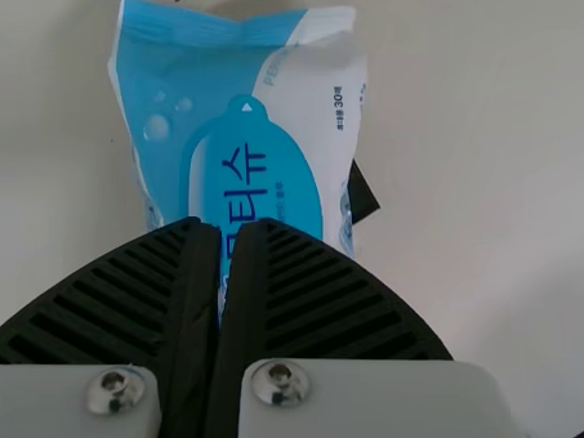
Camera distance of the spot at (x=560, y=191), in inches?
approximately 9.2 inches
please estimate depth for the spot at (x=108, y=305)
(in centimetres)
approximately 9.1 centimetres
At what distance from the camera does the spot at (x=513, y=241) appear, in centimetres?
approximately 23.5 centimetres
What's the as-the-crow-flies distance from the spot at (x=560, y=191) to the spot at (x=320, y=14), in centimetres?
approximately 14.1 centimetres
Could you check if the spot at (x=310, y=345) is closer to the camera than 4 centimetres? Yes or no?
no
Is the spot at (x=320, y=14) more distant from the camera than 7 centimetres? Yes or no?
yes
